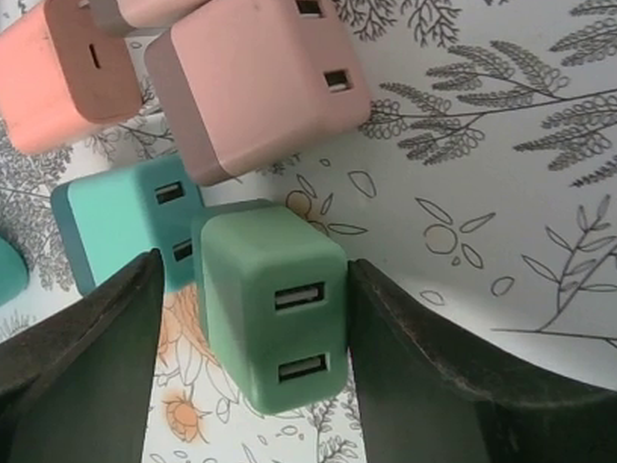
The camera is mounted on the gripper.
[request] Could you estimate how far the green plug at (272, 306) is from the camera (centimetres)?
[reply] The green plug at (272, 306) lies at roughly 13 centimeters from the camera.
